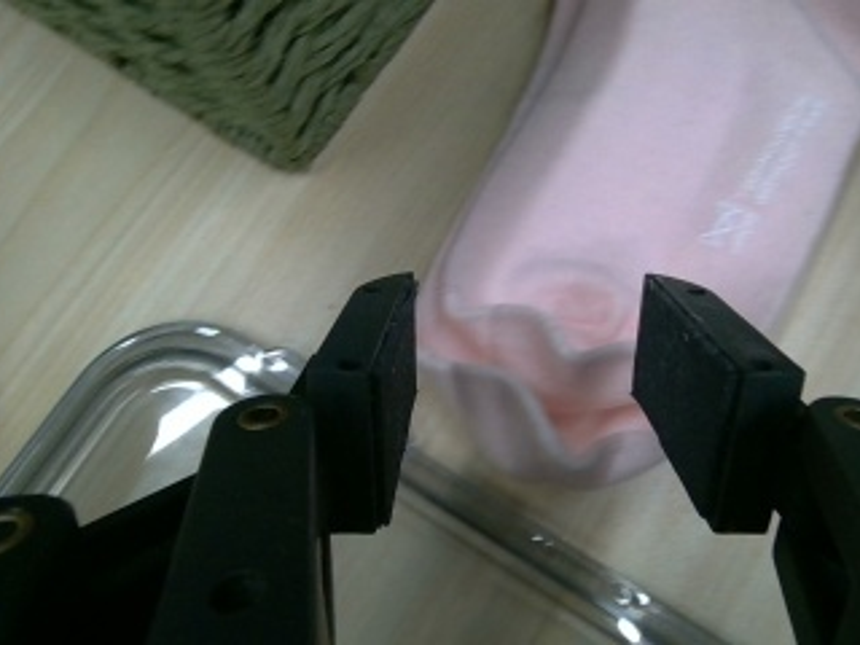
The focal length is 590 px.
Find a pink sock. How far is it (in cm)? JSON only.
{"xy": [700, 108], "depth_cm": 14.9}
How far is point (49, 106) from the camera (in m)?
0.164
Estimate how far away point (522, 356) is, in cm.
13.6
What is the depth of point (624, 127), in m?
0.150
